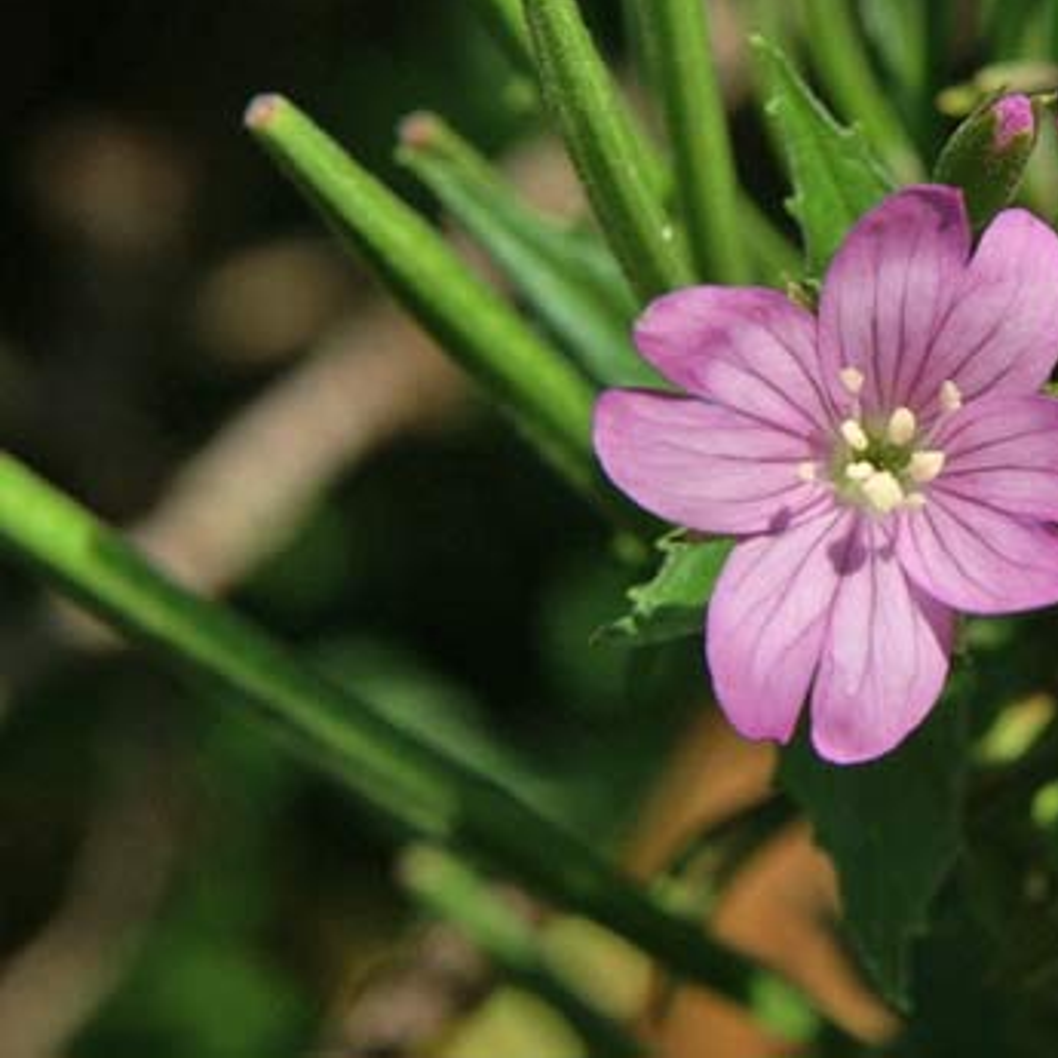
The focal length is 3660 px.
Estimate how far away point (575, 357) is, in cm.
17.1
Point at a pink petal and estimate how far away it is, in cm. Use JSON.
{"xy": [875, 654], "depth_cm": 14.2}
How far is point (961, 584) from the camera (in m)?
0.143
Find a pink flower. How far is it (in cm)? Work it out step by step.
Pixel: (866, 464)
Opposite edges: (749, 734), (958, 194)
Span in pixels = √((958 - 749)² + (734 - 194)²) = 579 px
Actual span ≈ 2.3 cm
Distance from the camera = focal length · actual span / span in pixels = 3660 · 2.3 / 579 = 14.5 cm
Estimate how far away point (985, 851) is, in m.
0.174
